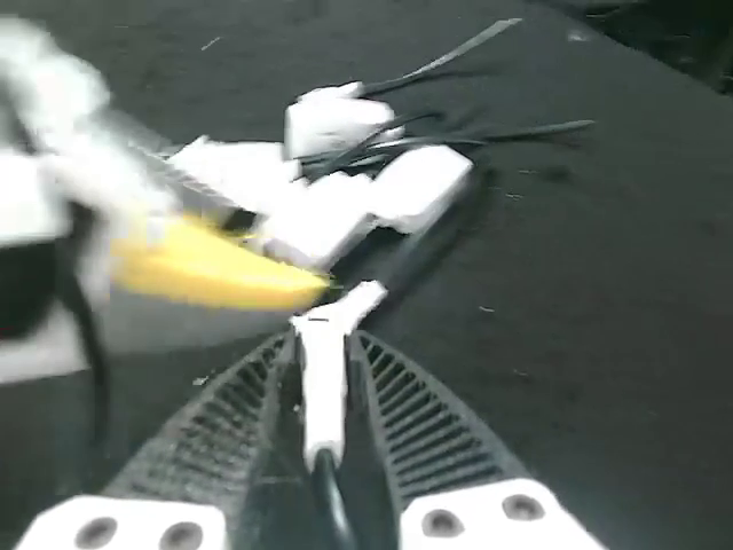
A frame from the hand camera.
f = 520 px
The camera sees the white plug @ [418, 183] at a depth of 246mm.
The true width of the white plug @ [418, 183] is 35mm.
